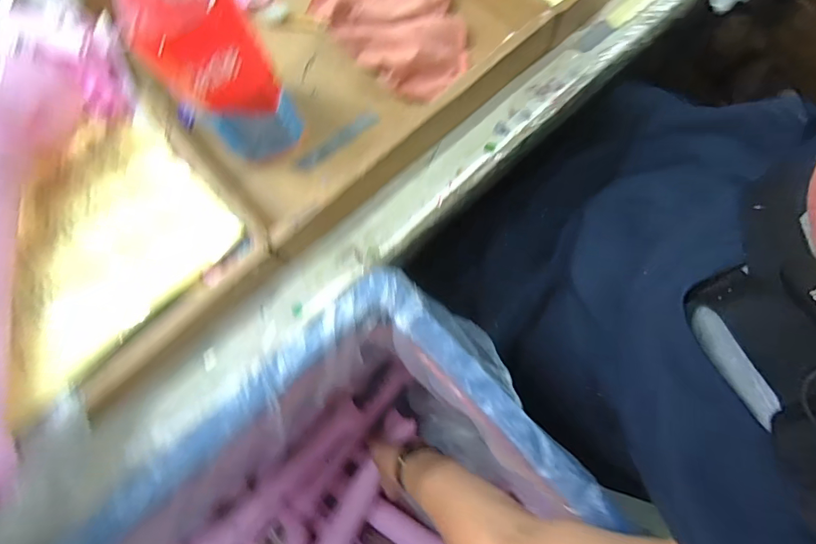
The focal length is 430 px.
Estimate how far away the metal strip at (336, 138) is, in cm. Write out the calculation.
Endpoints: (297, 167), (376, 114)
Physical size ≈ 9.7 cm
Apparent size = √((376 − 297)² + (167 − 114)²) = 95 px
Depth = focal length × physical size ÷ apparent size = 430 × 9.7 ÷ 95 = 43.9 cm
